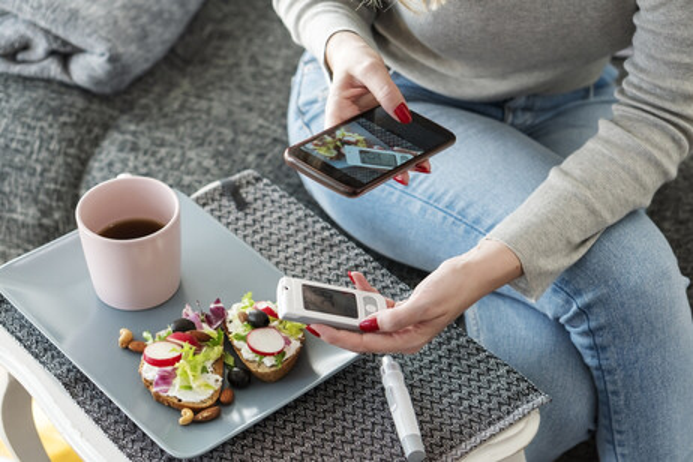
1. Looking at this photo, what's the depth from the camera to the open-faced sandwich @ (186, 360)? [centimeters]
98.5 centimeters
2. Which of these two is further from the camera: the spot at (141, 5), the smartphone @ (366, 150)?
the spot at (141, 5)
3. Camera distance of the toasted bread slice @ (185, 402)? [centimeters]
97.7 centimeters
